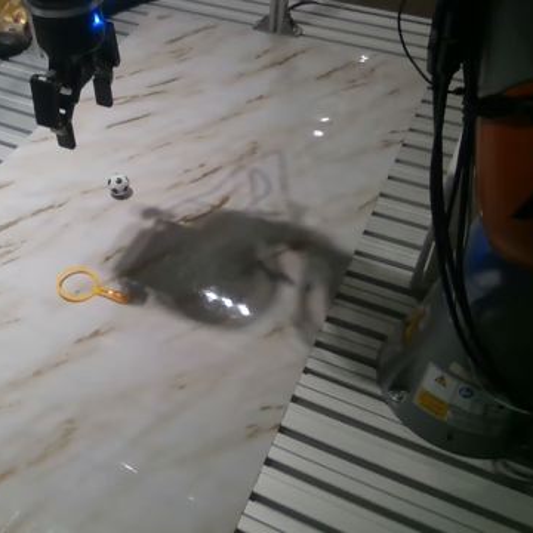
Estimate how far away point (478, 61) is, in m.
0.506
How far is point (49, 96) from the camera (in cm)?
73.4
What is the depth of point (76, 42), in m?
0.720
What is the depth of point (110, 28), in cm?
79.9
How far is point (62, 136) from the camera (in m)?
0.792
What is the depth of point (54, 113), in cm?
74.8
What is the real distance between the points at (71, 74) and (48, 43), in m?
0.045
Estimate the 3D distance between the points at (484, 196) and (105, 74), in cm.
47.3
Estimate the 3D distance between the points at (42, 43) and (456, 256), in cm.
49.0
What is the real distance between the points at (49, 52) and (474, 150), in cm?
44.4
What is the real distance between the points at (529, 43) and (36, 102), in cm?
48.6
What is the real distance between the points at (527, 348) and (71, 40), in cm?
55.3
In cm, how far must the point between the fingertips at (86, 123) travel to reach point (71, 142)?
5.0
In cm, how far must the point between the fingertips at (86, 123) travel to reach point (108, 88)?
5.2
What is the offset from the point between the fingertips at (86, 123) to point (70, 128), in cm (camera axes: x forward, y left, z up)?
-5.2, 1.2, -1.6
